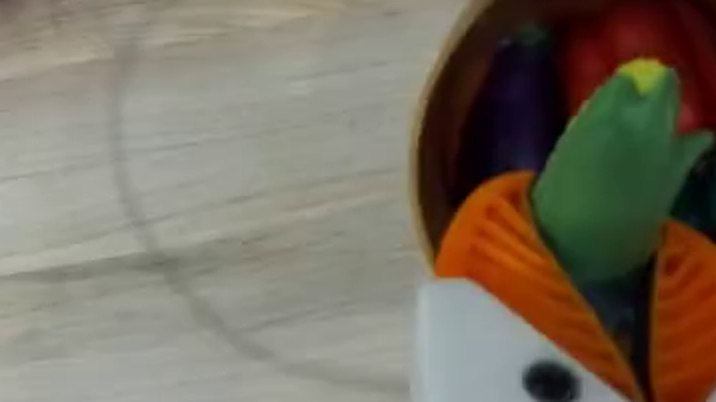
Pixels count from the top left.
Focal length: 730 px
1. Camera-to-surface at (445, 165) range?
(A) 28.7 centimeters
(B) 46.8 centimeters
(A)
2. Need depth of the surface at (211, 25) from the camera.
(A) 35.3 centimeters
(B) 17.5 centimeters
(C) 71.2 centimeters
(A)
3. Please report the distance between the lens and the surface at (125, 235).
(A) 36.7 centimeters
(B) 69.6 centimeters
(A)
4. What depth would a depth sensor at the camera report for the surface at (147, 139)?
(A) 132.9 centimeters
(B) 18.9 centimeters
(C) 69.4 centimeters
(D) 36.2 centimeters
(D)
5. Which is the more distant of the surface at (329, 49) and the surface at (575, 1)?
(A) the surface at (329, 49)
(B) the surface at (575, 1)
(A)
